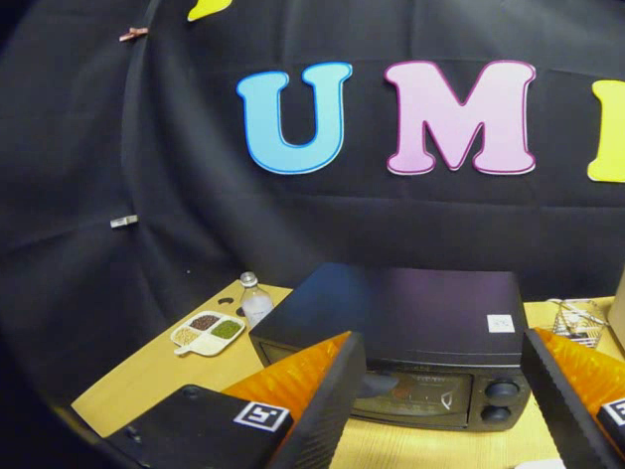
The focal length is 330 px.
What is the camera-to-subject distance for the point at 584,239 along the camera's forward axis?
0.619 metres

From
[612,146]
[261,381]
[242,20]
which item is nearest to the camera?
[261,381]

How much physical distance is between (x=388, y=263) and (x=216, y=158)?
593 mm

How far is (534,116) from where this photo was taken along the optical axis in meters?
0.578

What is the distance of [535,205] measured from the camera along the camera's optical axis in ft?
2.125

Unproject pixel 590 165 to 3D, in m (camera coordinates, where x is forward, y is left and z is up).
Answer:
(0.558, -0.659, 0.188)

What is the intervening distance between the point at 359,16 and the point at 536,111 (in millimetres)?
531

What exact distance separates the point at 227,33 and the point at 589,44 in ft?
3.353

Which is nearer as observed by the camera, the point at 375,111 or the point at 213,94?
the point at 375,111

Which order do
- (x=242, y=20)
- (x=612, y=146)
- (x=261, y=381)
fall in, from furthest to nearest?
(x=242, y=20) > (x=612, y=146) > (x=261, y=381)

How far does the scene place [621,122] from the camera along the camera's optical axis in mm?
480

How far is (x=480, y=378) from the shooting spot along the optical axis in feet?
0.880

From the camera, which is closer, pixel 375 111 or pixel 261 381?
pixel 261 381

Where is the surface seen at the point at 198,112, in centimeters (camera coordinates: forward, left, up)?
(88.3, 37.7, 38.7)

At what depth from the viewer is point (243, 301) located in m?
0.558

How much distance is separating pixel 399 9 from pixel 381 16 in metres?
0.052

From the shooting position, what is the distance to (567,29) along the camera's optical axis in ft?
1.479

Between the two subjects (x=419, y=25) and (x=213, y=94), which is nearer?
(x=419, y=25)

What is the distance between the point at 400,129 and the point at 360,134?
0.335ft

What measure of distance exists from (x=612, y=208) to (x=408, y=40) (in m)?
0.732

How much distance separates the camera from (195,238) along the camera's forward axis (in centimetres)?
100.4

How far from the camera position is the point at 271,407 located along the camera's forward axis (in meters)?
0.087

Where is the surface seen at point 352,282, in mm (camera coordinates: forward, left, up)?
(474, -55, -81)
